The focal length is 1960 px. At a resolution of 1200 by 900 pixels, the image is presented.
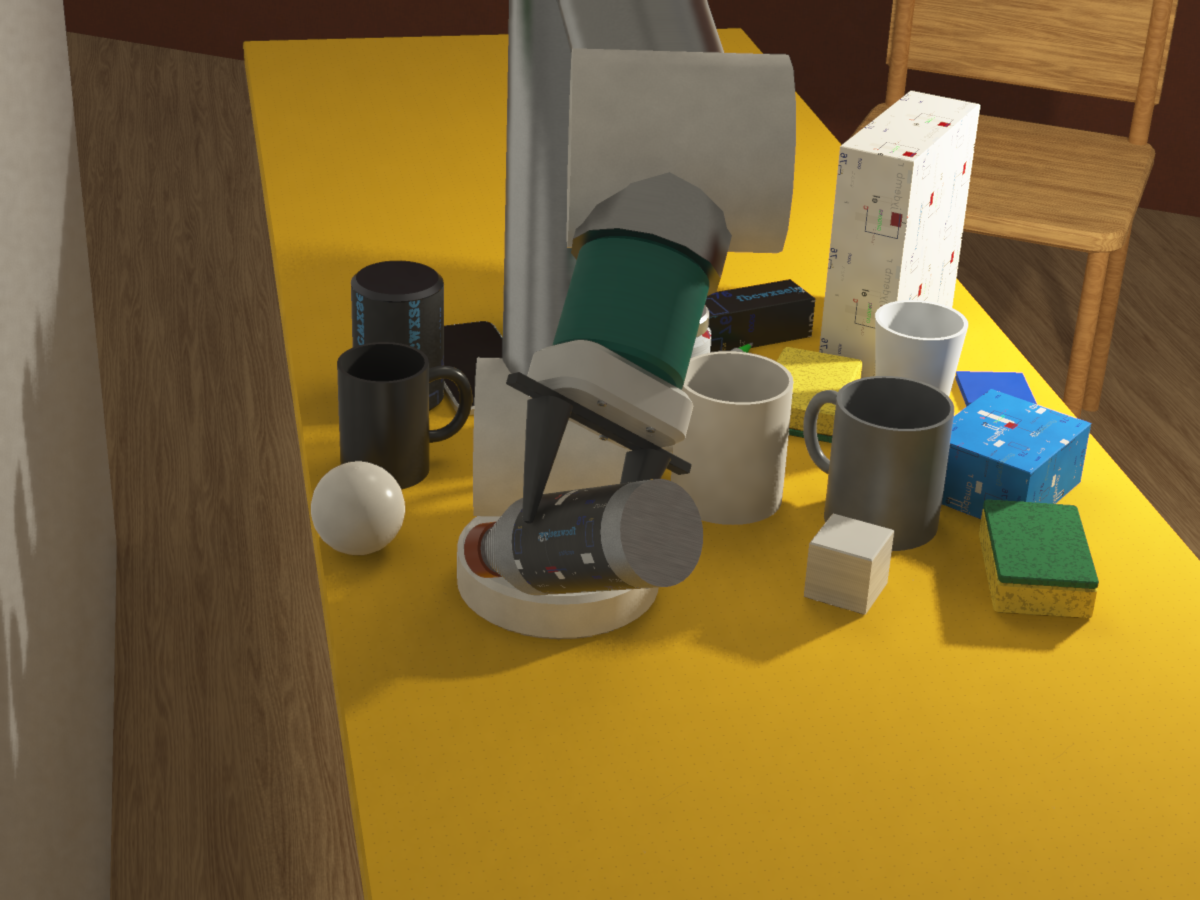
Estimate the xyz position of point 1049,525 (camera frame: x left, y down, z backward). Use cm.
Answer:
(-32.6, 5.5, -141.8)

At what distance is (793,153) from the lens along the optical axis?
102.3 cm

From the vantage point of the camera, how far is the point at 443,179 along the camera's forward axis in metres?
2.046

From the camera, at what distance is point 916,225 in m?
1.619

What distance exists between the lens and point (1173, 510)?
2.934 metres

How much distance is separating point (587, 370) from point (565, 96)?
300mm

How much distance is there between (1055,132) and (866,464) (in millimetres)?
1755

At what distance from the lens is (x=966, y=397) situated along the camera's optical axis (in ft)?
5.392

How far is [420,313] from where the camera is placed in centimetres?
154.6

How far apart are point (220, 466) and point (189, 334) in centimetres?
46.1

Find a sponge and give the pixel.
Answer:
(1037, 559)

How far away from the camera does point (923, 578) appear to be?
4.621ft

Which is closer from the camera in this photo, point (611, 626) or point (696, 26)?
point (696, 26)

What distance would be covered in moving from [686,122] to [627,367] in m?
0.134

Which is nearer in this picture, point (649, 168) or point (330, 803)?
point (649, 168)

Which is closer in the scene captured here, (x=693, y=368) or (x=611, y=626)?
(x=611, y=626)

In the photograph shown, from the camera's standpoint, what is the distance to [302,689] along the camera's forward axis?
2.466 m

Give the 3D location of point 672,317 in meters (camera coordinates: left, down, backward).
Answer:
(-0.037, -0.068, -1.012)
